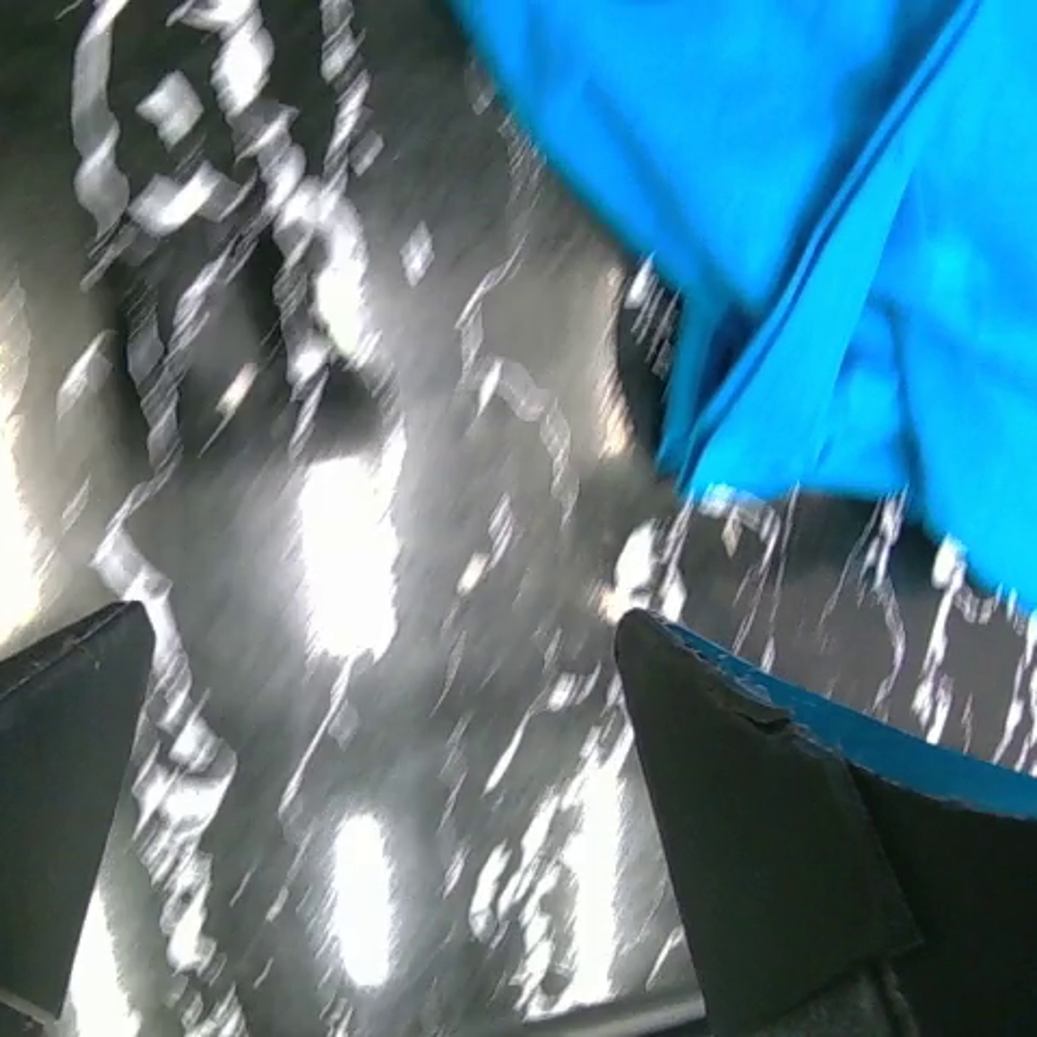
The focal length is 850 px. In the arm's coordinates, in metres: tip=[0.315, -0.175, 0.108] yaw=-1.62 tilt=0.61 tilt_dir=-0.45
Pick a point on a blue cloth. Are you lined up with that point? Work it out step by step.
Blue cloth: pixel (850, 178)
Going straight down, the gripper lands at: (296, 494)
Offset right in the image ~ 0.133 m
Offset up in the image ~ 0.086 m
Image right, in the arm's axes = (cos(yaw), sin(yaw)) = (cos(-1.62), sin(-1.62)) = (-0.049, -0.999)
Image up, in the arm's axes = (-sin(yaw), cos(yaw)) = (0.999, -0.049)
Move = offset right * image right + offset up * image up = 0.133 * (-0.049, -0.999) + 0.086 * (0.999, -0.049) = (0.079, -0.137) m
New position = tip + move = (0.315, -0.175) + (0.079, -0.137) = (0.394, -0.312) m
Distance to move = sqrt(0.079**2 + (-0.137)**2) = 0.158 m
Lined up (within 0.02 m)? 0.158 >= 0.02, so no
